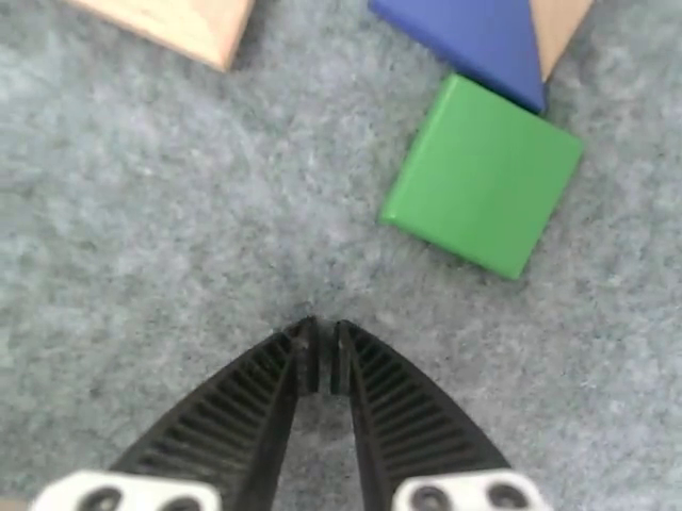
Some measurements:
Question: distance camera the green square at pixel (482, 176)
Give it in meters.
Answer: Approximately 0.110 meters.

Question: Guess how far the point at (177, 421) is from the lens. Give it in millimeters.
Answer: Approximately 89 millimeters.

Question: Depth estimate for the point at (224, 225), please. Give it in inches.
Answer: Approximately 4.4 inches.

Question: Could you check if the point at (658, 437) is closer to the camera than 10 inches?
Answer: Yep.

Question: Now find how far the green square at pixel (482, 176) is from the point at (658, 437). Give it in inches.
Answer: Approximately 4.0 inches.

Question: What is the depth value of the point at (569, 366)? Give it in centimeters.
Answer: Approximately 13.5 centimeters.

